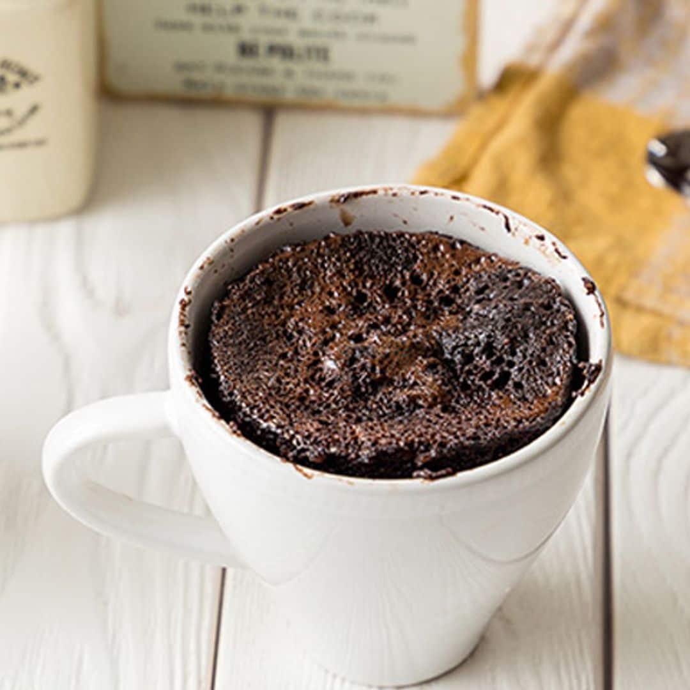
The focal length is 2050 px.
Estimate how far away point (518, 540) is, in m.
0.419
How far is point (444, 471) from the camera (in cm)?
39.8
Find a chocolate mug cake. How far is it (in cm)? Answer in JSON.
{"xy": [390, 355], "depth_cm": 42.3}
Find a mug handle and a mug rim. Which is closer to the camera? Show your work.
Mug handle: at (114, 502), depth ~ 44.5 cm
Mug rim: at (382, 483), depth ~ 39.6 cm
Compare the depths: 39.6 < 44.5
Answer: mug rim
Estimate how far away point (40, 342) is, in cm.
55.6
